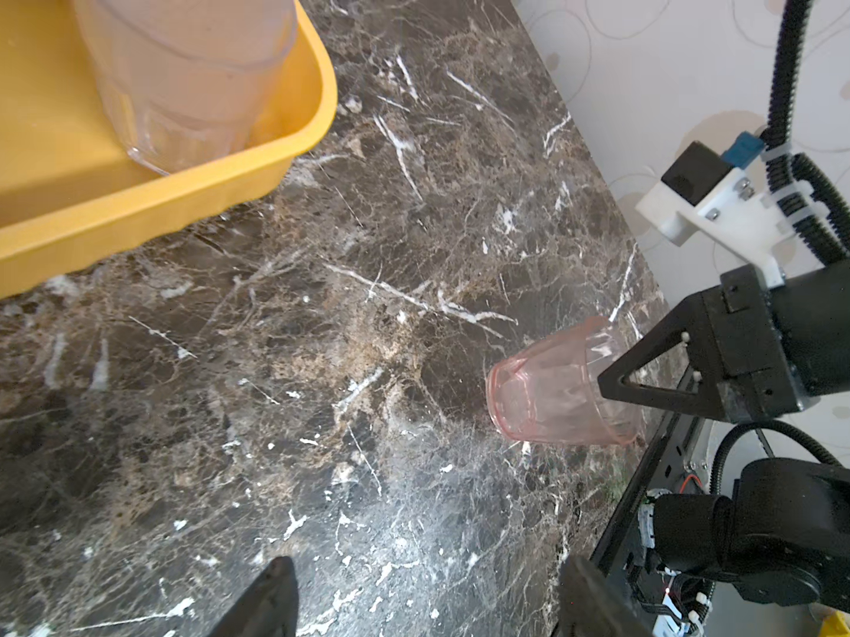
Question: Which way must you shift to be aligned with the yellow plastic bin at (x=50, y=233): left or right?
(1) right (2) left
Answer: 2

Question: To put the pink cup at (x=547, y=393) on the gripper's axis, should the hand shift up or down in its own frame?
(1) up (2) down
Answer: 2

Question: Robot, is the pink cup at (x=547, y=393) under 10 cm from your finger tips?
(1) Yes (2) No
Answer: 2

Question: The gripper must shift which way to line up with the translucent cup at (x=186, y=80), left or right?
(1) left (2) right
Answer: 1

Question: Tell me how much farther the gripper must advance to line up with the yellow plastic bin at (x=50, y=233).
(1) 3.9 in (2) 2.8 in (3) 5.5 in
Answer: 2

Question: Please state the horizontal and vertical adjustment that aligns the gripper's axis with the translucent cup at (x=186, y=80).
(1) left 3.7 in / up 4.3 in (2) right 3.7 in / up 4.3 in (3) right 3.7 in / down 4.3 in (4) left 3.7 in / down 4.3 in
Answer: 1

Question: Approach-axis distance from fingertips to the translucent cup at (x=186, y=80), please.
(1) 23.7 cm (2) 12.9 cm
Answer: 2

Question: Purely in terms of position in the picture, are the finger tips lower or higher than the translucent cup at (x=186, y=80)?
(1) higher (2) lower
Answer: 2

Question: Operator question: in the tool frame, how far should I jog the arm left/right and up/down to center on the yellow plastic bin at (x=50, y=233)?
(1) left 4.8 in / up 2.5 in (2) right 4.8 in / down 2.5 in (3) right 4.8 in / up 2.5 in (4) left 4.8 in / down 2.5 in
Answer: 1

